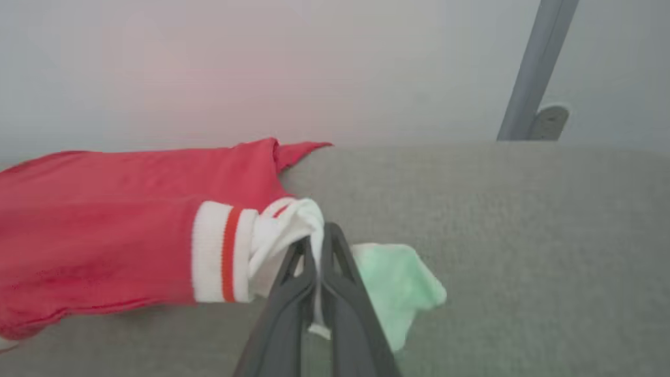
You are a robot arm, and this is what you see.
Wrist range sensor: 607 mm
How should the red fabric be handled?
Pinch it gently, avoiding snags
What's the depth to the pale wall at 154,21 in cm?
31 cm
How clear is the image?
The image looks hazy and soft, with low contrast.
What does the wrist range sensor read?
The wrist range sensor reads 607 mm.
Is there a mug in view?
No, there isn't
